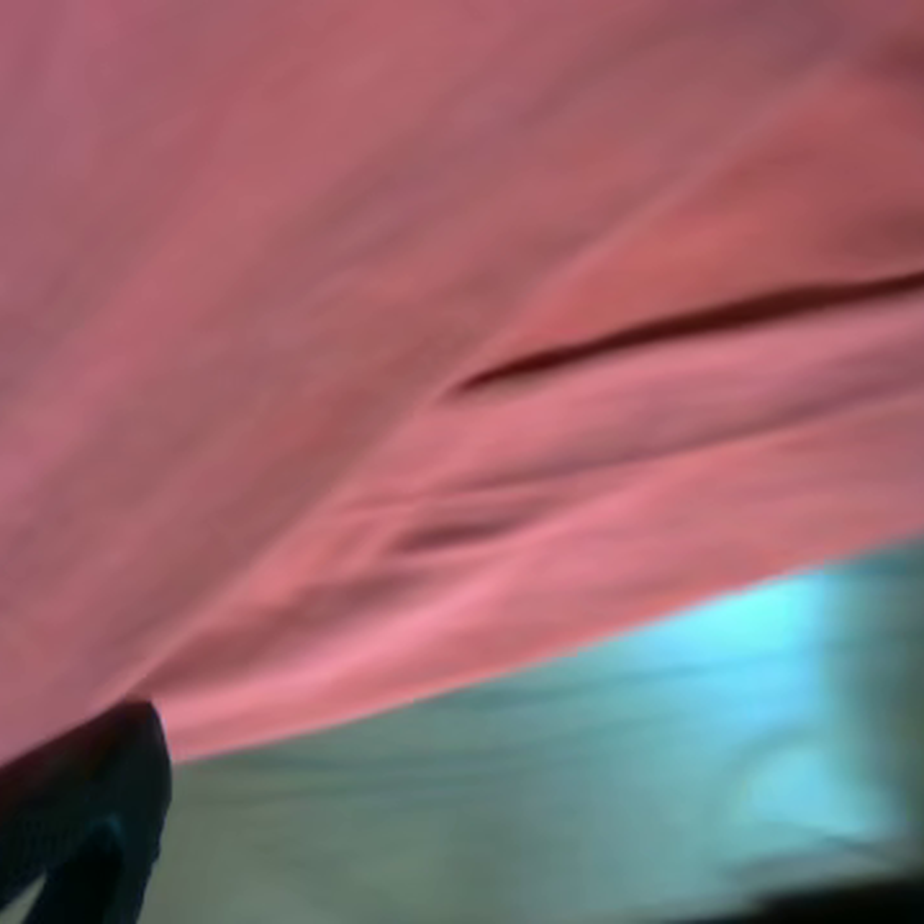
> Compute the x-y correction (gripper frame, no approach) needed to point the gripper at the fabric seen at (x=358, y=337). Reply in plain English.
For the TCP to aim directly at the fabric seen at (x=358, y=337), the required in-plane correction is 0.054 metres to the left and 0.012 metres up.
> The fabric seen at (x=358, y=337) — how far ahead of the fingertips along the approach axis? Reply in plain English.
The along-axis distance from the fingertips to the fabric seen at (x=358, y=337) works out to 0.130 metres.
